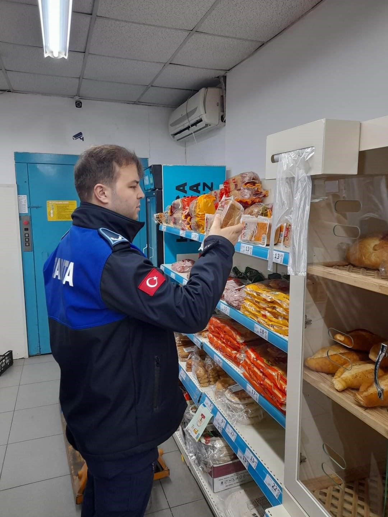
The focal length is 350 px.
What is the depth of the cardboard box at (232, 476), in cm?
217.6
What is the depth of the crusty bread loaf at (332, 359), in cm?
119.9
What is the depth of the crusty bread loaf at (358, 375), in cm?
110.2
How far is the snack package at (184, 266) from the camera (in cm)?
293.9
